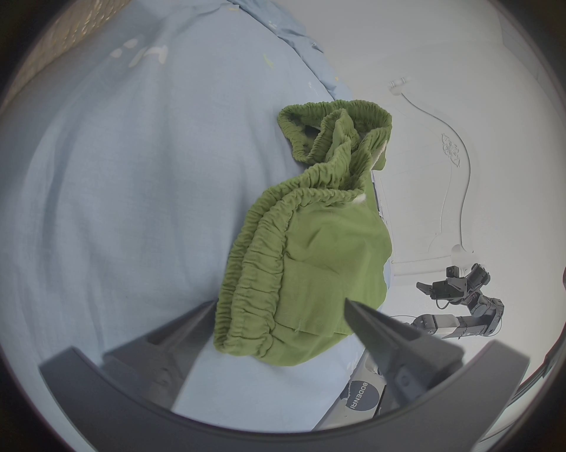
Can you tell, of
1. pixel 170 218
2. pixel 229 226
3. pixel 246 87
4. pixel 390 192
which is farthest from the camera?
pixel 390 192

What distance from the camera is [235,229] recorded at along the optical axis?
9.5cm

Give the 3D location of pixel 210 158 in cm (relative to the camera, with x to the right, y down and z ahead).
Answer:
(-4.6, -4.3, 8.7)

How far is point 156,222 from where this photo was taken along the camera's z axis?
2.34 inches

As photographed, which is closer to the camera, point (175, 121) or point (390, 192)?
point (175, 121)

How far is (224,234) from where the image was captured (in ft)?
0.29

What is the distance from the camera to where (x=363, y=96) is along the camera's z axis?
938mm

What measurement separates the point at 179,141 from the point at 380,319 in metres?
0.15

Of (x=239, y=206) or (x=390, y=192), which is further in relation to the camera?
(x=390, y=192)

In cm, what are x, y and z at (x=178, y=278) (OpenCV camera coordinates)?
(-5.1, 2.5, 6.3)

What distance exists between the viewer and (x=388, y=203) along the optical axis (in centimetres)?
82.5

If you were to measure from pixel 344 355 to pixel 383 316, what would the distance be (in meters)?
0.19

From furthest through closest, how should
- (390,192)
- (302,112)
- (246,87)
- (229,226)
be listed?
(390,192), (302,112), (246,87), (229,226)

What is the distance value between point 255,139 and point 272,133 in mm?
32

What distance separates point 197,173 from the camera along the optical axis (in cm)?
8.0

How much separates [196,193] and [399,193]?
3.436ft

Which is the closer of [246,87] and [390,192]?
[246,87]

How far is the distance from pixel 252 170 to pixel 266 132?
5.4 centimetres

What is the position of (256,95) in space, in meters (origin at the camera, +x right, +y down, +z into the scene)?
(-0.029, -0.144, 0.135)

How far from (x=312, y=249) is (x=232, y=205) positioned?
0.220 feet

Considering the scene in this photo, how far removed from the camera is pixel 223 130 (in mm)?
97

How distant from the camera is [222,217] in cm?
8.9

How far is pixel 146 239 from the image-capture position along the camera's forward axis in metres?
0.06
